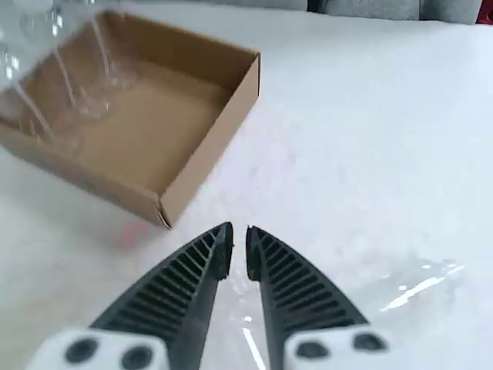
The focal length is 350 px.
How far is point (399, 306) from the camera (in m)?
0.26
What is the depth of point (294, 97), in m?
0.38
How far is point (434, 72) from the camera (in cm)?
40.8
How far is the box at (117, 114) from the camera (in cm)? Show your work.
Real size ≈ 17.5 cm
Edges: (82, 188), (162, 24)
Size in the image = √((162 - 82)² + (188 - 24)²) = 182 px
Distance = focal length · real size / size in the image = 350 · 17.5 / 182 = 33.7 cm
